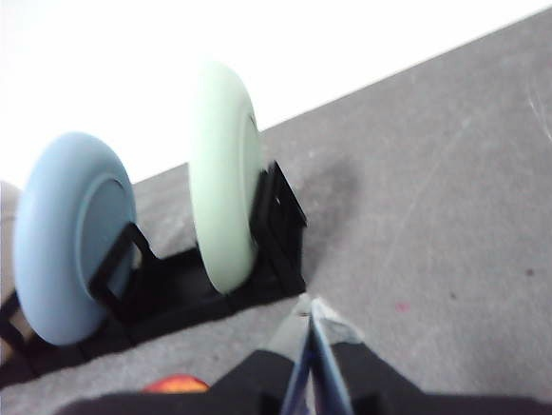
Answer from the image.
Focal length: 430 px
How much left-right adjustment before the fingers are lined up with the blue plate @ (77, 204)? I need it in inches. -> 7.6 inches left.
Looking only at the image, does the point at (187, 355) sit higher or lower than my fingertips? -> Lower.
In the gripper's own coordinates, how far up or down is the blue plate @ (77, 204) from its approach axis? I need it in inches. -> 1.5 inches down.
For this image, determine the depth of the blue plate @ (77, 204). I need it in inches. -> Roughly 14.0 inches.
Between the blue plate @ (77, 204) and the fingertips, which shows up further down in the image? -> The fingertips.
